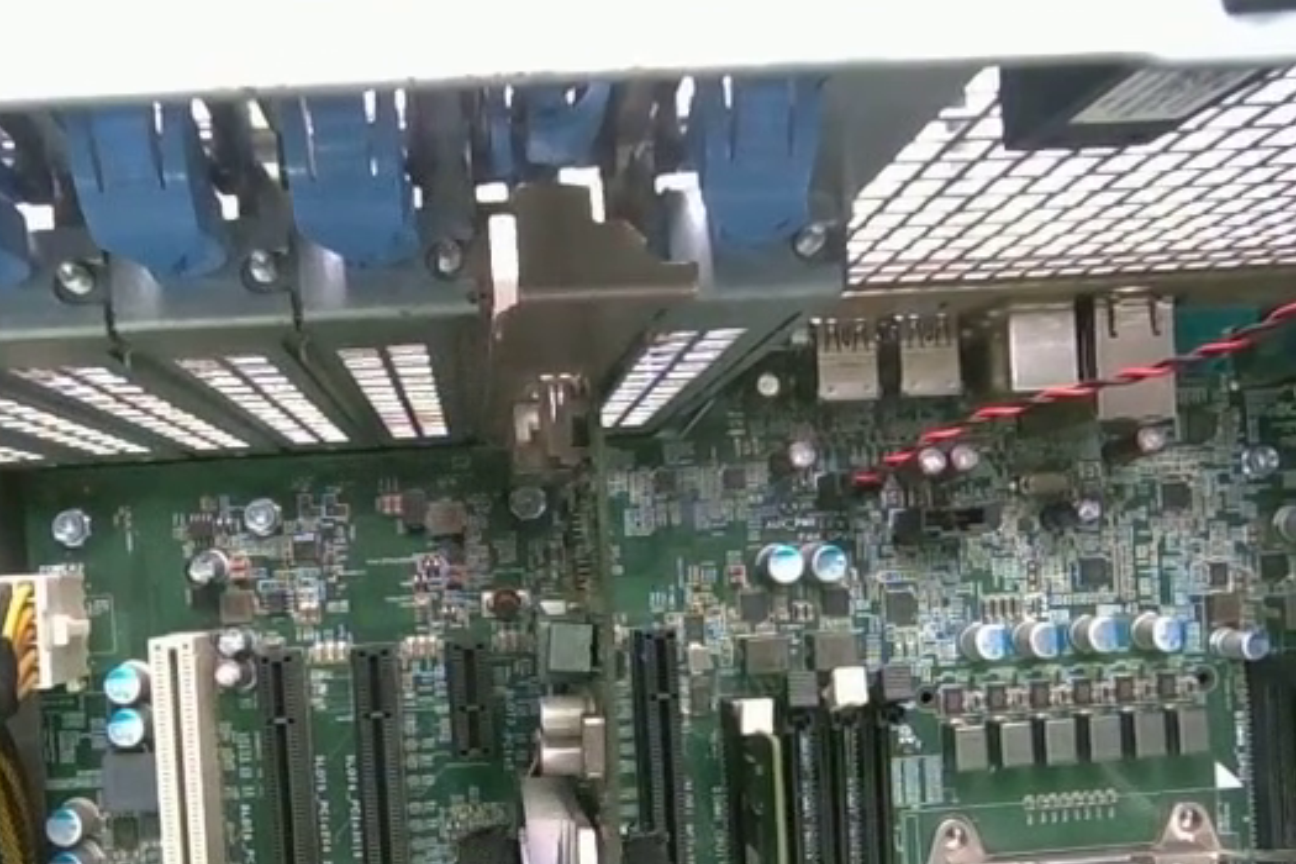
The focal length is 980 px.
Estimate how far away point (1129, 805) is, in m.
0.223
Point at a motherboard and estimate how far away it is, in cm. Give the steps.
Location: (934, 702)
Opposite edges: (49, 767), (1256, 696)
Apparent size = sqrt((1256 - 49)^2 + (767 - 696)^2) = 1209 px
Physical size ≈ 27.6 cm
Distance = focal length * physical size / apparent size = 980 * 27.6 / 1209 = 22.4 cm
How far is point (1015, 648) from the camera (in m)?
0.219
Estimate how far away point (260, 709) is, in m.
0.212
